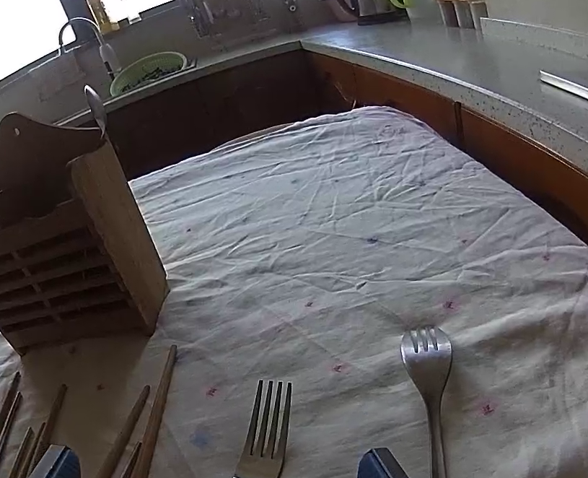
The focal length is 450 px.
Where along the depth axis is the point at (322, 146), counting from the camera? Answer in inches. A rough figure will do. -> 22 inches.
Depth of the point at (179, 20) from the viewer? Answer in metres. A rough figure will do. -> 1.70 metres.
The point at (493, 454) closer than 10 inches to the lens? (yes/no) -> Yes.
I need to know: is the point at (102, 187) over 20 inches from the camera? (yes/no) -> No.
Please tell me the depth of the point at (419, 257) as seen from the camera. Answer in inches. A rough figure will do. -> 12 inches.
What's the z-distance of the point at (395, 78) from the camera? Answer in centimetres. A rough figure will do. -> 76 centimetres.
